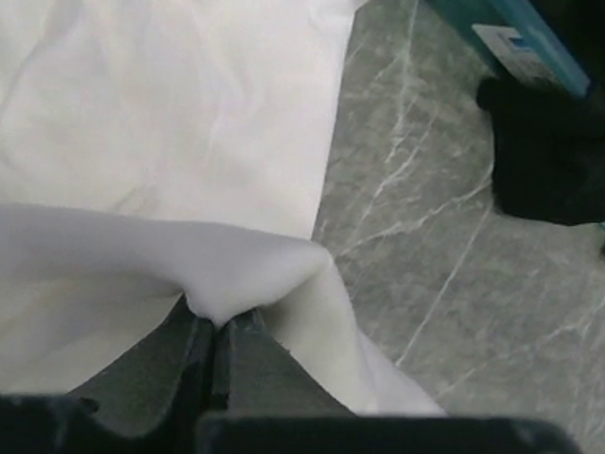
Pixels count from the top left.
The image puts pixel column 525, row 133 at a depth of 0.46 metres.
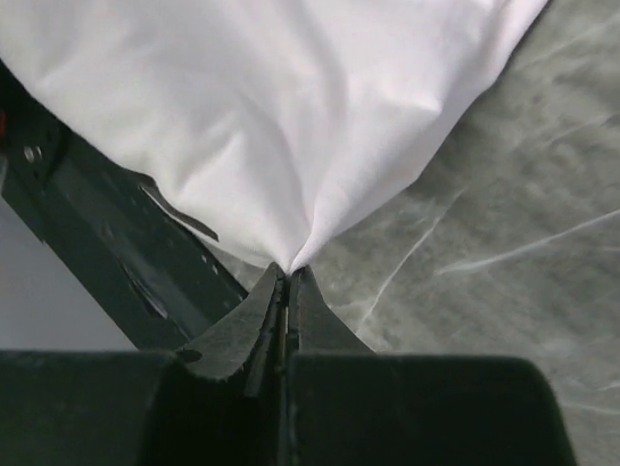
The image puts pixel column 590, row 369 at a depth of 0.22 metres.
